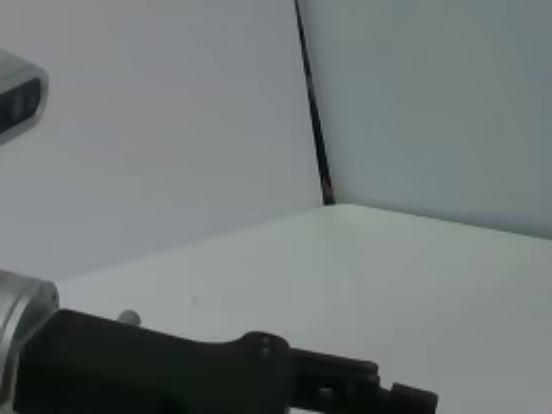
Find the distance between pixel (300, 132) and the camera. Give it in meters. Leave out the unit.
0.994
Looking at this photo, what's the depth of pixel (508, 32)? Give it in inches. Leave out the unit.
30.9
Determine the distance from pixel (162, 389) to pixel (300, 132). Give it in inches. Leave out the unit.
22.0
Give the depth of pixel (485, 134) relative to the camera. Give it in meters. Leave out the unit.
0.833
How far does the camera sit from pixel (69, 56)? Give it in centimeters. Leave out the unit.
89.1
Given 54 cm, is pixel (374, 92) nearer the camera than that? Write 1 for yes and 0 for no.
0
